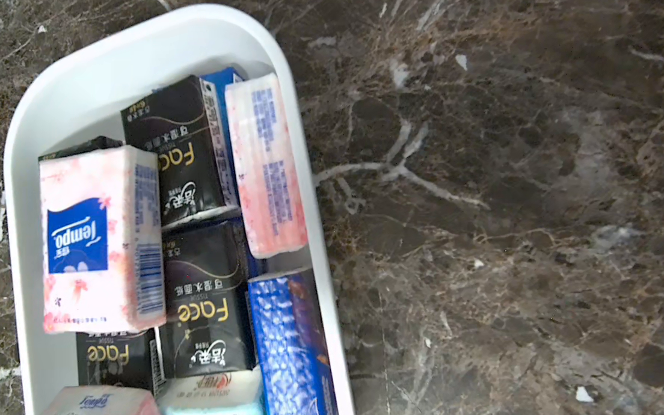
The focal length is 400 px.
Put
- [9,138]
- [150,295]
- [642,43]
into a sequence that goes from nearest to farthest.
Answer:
1. [150,295]
2. [9,138]
3. [642,43]

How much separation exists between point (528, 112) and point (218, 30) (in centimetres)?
15.5

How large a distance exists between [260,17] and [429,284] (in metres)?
0.173

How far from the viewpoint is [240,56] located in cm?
19.8

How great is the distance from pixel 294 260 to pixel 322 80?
0.102 meters

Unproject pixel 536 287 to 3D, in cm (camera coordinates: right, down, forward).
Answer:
(9.4, 3.5, 21.4)

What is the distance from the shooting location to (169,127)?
0.184 metres

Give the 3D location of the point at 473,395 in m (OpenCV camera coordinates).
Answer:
(0.067, 0.086, 0.215)

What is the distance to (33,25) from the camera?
0.270 m

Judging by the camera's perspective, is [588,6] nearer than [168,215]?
No

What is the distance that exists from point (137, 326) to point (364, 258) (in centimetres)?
12.0

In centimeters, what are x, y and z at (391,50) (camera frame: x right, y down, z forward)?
(3.0, -8.0, 23.0)

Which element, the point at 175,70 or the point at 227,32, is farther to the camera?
the point at 175,70

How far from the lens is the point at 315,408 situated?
0.564 feet

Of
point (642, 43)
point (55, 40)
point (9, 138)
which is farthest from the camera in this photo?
point (55, 40)

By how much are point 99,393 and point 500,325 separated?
19.3 centimetres

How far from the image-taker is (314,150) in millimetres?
233

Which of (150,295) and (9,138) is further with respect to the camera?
(9,138)

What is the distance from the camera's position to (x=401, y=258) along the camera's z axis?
0.224 m

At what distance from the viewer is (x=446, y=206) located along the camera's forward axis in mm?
222

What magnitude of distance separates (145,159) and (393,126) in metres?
0.130

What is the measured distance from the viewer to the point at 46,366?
190 millimetres

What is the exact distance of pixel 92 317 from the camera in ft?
0.516
